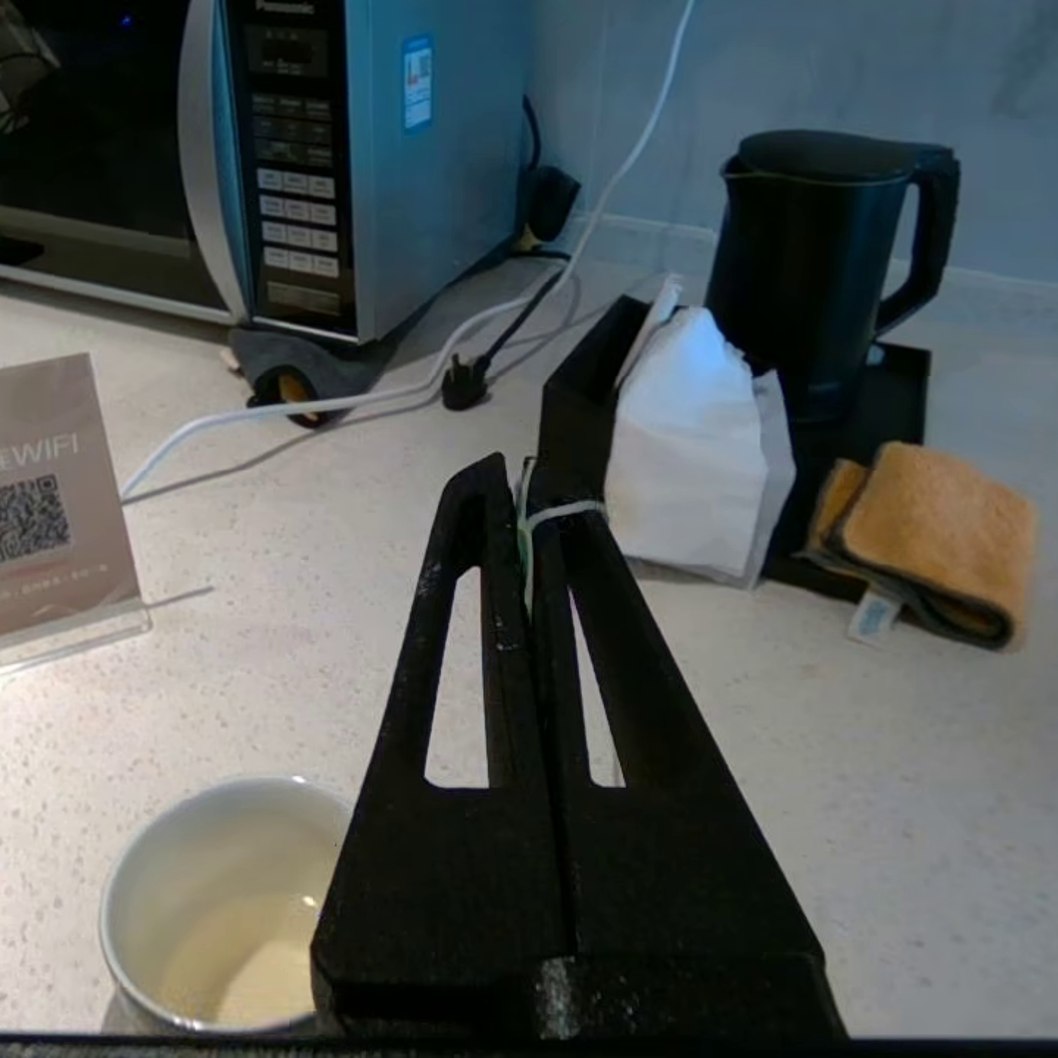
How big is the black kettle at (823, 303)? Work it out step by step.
Real span ≈ 19.8 cm
Endpoints: (808, 421), (847, 134)
Span in pixels = √((847 − 808)² + (421 − 134)²) = 290 px
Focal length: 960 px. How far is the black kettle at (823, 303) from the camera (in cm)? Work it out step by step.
Depth = focal length × real span / span in pixels = 960 × 19.8 / 290 = 65.5 cm
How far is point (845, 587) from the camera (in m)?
0.545
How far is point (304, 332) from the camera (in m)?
0.747
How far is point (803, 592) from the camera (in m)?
0.557
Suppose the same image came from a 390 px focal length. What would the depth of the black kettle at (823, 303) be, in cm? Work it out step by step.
Depth = focal length × real span / span in pixels = 390 × 19.8 / 290 = 26.6 cm
